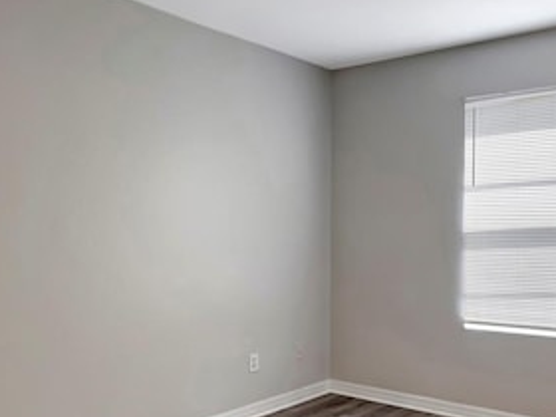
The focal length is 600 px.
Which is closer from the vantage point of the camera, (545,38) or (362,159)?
(545,38)

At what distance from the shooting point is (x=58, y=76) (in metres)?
3.37

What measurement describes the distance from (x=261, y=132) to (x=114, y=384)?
187cm

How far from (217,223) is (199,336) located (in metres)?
0.73

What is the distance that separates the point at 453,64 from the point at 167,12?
1890mm

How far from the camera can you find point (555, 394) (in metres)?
3.47

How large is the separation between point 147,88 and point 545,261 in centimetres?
264

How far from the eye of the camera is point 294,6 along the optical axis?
3.55m

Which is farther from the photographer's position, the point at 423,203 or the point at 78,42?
the point at 423,203

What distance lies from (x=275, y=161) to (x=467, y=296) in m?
1.68

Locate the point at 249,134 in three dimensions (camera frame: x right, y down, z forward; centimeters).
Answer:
(-17, -51, 425)

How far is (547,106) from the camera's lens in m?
3.63

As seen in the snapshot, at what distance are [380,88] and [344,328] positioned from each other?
6.21 feet

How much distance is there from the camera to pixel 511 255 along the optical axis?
3775 mm

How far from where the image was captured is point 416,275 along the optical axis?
428 cm

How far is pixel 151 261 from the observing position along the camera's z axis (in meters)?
3.72

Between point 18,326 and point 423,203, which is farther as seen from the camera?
point 423,203

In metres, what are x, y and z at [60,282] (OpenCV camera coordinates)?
(-1.06, 0.38, 3.34)

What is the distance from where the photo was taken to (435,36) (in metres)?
3.89

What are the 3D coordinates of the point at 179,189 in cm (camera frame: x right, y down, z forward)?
(-56, -11, 387)

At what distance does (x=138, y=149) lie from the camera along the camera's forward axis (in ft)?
12.0
